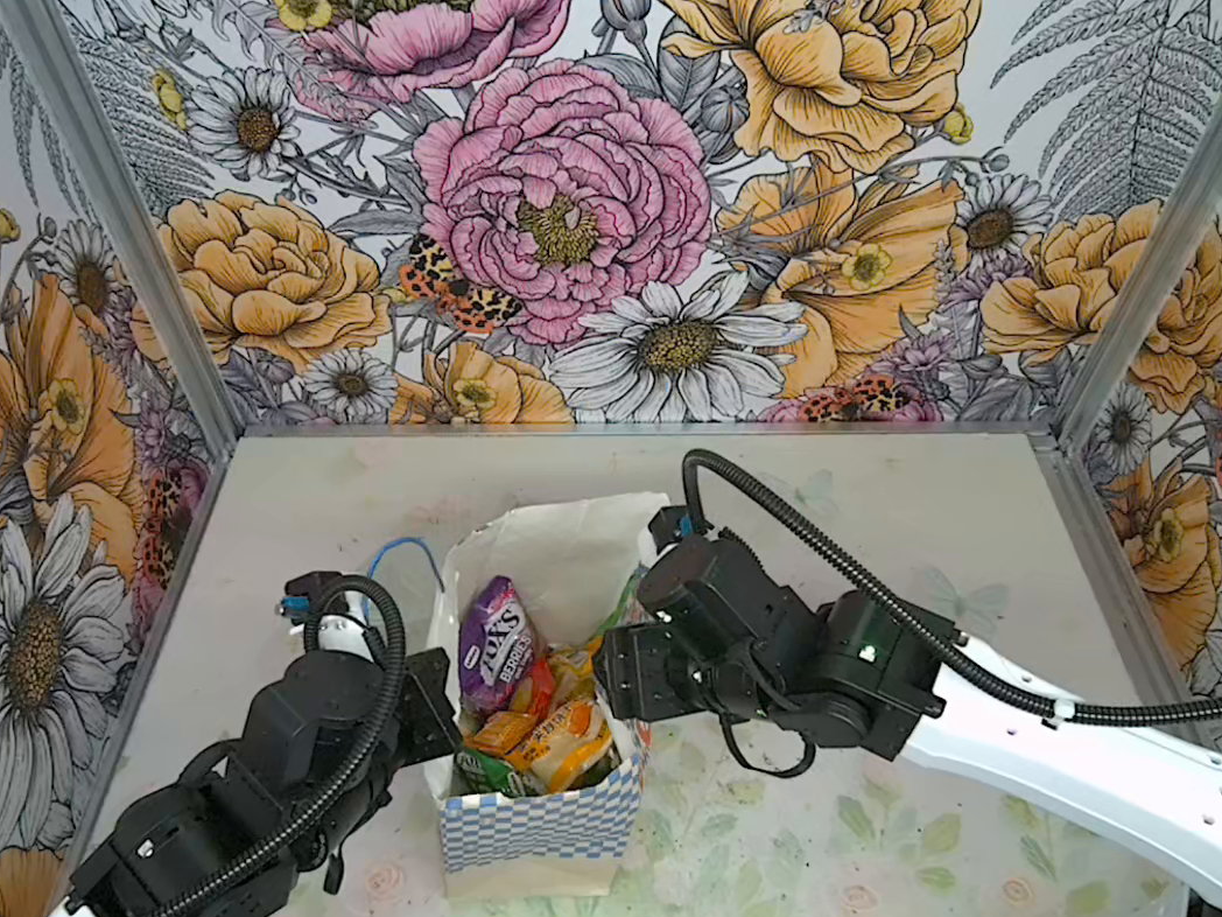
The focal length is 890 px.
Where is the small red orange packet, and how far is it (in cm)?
(542, 687), 83.2 cm
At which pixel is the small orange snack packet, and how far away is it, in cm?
(501, 735), 80.5 cm
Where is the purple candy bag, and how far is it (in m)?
(498, 649), 0.881 m
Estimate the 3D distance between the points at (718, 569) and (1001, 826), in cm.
59.5
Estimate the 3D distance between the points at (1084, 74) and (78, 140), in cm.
103.1
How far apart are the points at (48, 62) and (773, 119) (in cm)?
71.4
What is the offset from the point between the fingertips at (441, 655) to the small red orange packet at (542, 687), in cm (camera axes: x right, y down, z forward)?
6.7, 5.4, 14.5
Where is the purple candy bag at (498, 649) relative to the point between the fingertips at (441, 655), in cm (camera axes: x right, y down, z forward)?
1.9, 2.6, 19.4
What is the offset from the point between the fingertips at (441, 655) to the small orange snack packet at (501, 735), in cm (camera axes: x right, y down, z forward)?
3.2, 9.2, 11.7
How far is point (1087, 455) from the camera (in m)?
1.259
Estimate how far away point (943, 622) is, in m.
0.488
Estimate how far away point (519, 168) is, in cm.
97.5
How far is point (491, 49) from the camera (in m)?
0.884
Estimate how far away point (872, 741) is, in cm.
49.1
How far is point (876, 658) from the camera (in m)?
0.474
